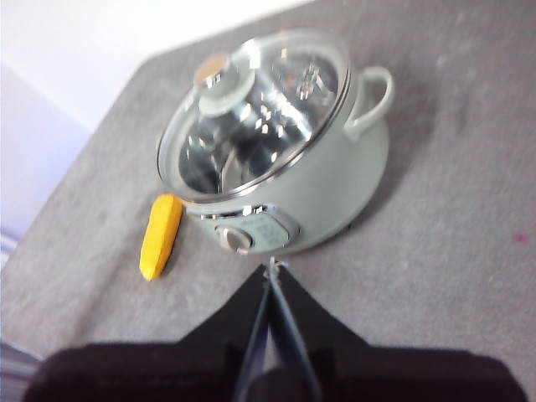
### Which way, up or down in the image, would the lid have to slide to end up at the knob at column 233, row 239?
Down

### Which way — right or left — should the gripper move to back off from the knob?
Right

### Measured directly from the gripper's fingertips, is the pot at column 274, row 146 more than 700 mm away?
No

